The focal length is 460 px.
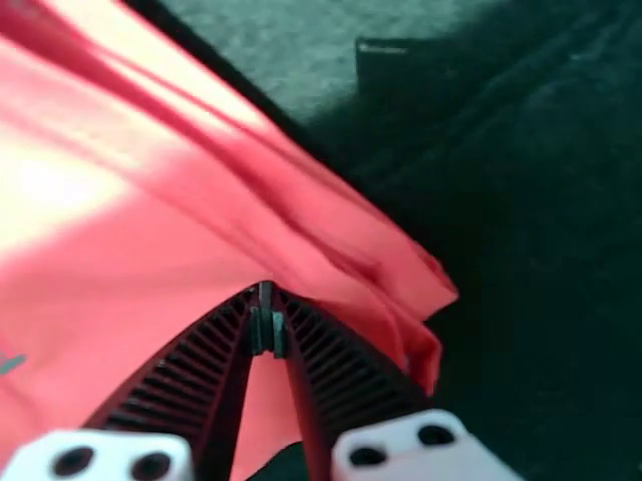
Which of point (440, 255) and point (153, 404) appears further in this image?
point (440, 255)

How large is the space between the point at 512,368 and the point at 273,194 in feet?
0.334

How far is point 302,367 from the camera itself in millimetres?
98

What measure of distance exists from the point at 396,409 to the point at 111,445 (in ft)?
0.164

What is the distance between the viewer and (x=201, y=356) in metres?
0.100

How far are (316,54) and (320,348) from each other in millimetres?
69

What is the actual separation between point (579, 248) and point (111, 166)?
0.132 meters

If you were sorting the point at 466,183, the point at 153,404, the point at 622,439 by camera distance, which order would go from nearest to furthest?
the point at 153,404 → the point at 466,183 → the point at 622,439

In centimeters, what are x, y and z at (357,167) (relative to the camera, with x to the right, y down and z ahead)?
(1.3, -1.8, 12.2)

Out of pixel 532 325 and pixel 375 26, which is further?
pixel 532 325

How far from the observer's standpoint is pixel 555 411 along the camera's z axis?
0.540 feet

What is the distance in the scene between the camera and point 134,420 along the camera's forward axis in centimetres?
8.1

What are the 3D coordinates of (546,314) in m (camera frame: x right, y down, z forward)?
(0.074, 0.025, 0.144)

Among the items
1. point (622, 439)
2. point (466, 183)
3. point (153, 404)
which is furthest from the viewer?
point (622, 439)

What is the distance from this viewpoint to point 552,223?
0.129 m

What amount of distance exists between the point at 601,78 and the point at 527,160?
0.025 m

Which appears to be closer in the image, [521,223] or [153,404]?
[153,404]

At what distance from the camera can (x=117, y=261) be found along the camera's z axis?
0.130 m

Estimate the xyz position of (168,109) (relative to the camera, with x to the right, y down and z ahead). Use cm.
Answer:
(-3.5, -3.1, 11.3)

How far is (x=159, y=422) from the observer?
3.21 inches

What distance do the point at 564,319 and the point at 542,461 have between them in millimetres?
70

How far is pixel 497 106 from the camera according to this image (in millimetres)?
114

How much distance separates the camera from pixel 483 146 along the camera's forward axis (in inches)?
4.69
